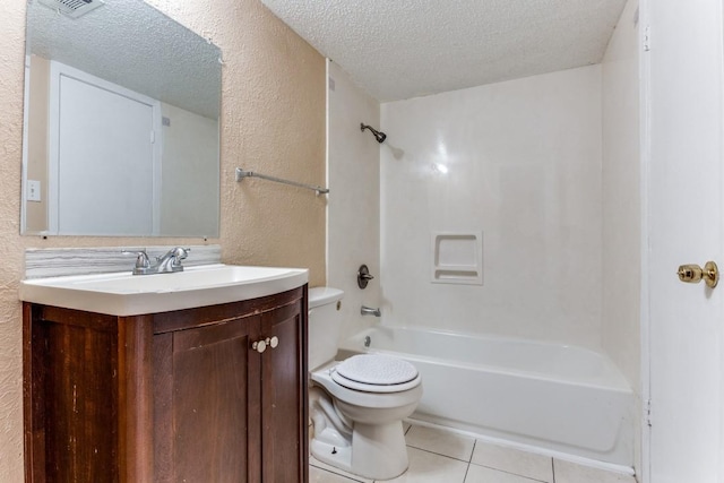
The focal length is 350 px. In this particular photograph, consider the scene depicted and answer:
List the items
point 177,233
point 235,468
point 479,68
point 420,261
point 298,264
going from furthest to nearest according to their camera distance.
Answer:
point 420,261, point 479,68, point 298,264, point 177,233, point 235,468

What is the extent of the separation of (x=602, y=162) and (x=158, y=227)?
7.84 feet

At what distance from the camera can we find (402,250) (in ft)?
8.81

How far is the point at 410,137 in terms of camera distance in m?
2.66

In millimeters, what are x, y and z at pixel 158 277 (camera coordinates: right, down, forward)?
(-623, 111, 1062)

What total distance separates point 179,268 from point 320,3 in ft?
4.35

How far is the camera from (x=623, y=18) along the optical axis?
1.61 metres

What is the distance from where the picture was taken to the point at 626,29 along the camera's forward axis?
62.4 inches

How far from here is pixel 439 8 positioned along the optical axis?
5.27 ft

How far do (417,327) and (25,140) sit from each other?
2.32m

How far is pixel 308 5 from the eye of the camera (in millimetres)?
1599

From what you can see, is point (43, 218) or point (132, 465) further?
point (43, 218)

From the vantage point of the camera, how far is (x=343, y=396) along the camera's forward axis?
1.48 m

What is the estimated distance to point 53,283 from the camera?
2.77ft

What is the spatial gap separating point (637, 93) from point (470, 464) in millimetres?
1760

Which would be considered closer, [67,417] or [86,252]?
[67,417]

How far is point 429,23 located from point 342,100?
73 centimetres

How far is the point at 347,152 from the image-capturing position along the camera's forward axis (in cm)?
232

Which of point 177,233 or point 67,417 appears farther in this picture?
point 177,233

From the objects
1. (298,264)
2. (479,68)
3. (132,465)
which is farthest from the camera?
(479,68)

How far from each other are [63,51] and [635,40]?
207cm

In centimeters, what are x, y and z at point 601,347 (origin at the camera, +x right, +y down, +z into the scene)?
(144, 64, 209)

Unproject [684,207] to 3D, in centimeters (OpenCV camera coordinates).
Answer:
(93, -10, 99)
